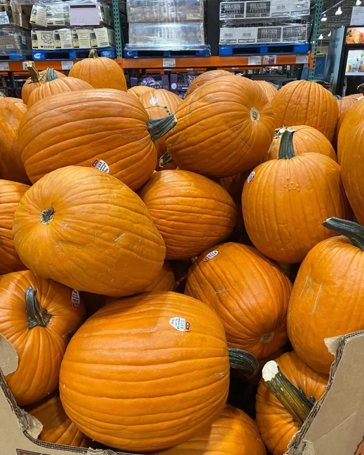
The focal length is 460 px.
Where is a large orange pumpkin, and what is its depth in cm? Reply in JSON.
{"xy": [147, 373], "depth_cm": 85.5}
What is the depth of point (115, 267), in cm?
88.1
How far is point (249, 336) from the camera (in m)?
1.091
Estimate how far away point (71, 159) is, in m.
1.043
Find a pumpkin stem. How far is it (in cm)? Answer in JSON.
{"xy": [286, 393], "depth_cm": 90.5}
